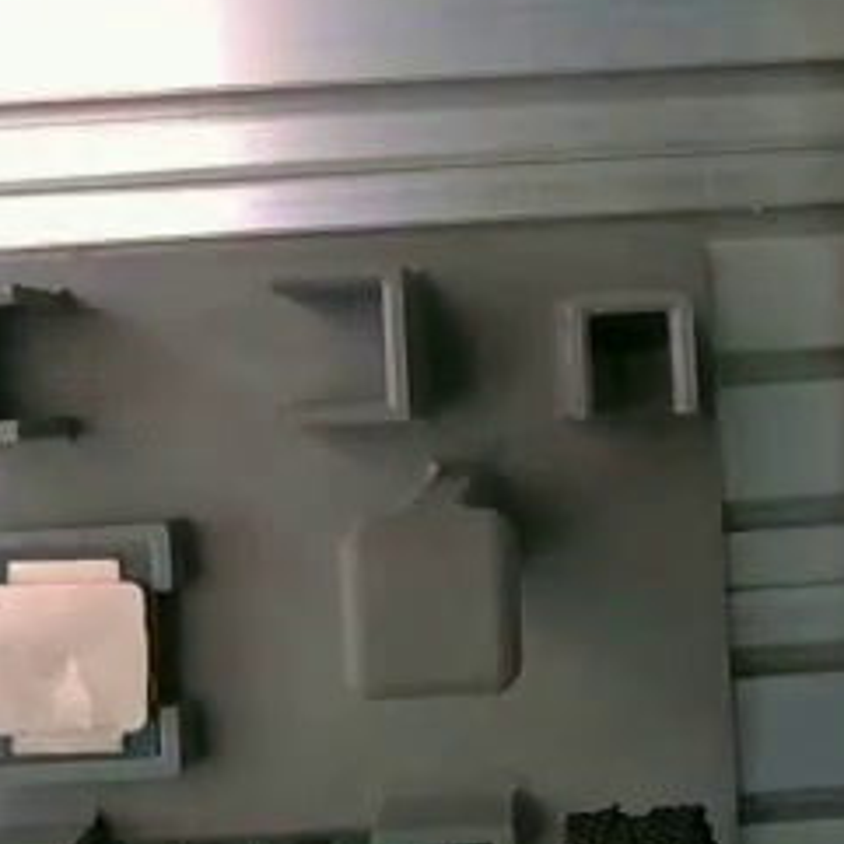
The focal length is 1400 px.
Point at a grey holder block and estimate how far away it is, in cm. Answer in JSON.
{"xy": [628, 362], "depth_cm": 35.8}
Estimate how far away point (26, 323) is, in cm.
37.0
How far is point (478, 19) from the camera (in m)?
0.381
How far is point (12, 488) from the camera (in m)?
0.368
